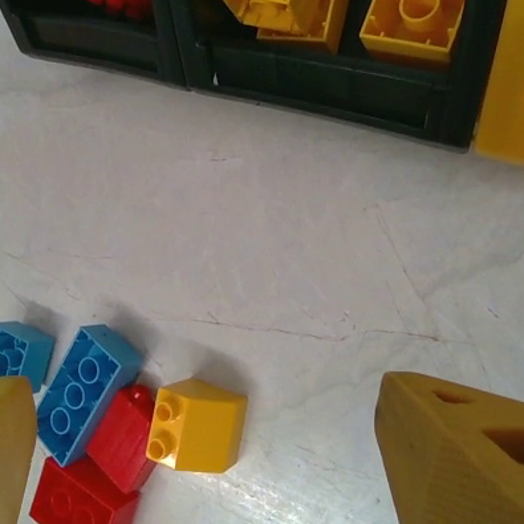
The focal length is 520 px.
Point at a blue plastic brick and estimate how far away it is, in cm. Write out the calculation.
Position in the image: (100, 364)
Edge pixels: (46, 444), (120, 335)
Size in pixels = √((120 - 46)² + (444 - 335)²) = 132 px
Actual size ≈ 6.7 cm
Distance from the camera = focal length × actual size / size in pixels = 520 × 6.7 / 132 = 26.4 cm
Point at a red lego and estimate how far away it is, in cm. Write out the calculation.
Position in the image: (120, 438)
Edge pixels: (109, 477), (152, 399)
Size in pixels = √((152 - 109)² + (477 - 399)²) = 89 px
Actual size ≈ 4.3 cm
Distance from the camera = focal length × actual size / size in pixels = 520 × 4.3 / 89 = 25.1 cm
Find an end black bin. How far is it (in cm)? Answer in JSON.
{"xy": [418, 102], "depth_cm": 18.2}
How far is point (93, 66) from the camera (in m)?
0.27
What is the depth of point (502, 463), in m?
0.06
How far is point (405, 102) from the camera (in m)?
0.18
